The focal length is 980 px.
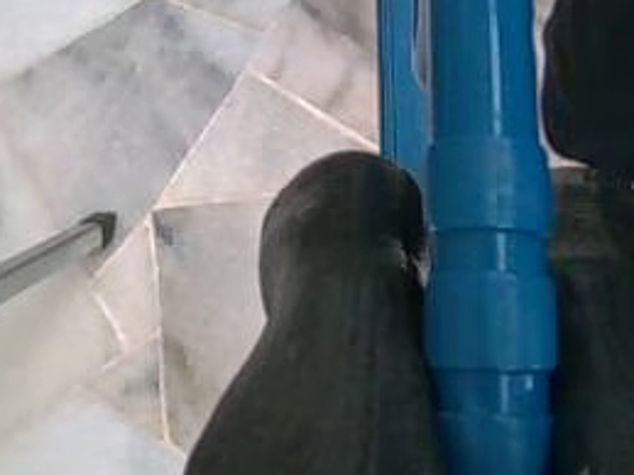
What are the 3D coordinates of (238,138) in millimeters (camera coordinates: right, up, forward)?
(-71, 91, 902)

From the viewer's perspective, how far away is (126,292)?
0.853 metres

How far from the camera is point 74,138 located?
92.1 cm

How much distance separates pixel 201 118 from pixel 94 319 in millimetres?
209

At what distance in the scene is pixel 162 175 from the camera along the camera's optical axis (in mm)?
895

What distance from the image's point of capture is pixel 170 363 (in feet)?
2.698

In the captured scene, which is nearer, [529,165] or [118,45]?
[529,165]

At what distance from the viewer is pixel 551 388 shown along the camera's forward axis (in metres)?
0.068

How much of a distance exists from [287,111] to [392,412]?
85.8 cm

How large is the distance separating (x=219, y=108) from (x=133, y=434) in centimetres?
30.6

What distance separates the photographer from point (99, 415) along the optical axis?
81.0 centimetres

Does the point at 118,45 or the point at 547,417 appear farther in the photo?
the point at 118,45

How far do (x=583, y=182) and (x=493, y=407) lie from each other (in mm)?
29

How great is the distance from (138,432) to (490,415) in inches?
30.11

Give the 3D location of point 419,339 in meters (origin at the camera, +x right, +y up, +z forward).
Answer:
(0.007, -0.007, 0.069)

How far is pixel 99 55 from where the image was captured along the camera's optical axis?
3.141 ft

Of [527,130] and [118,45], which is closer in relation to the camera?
[527,130]

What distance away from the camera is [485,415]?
6.5cm

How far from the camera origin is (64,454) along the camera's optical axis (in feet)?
2.626

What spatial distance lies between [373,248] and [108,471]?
0.756 metres

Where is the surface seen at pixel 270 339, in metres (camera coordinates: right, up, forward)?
(-0.003, -0.007, 0.069)
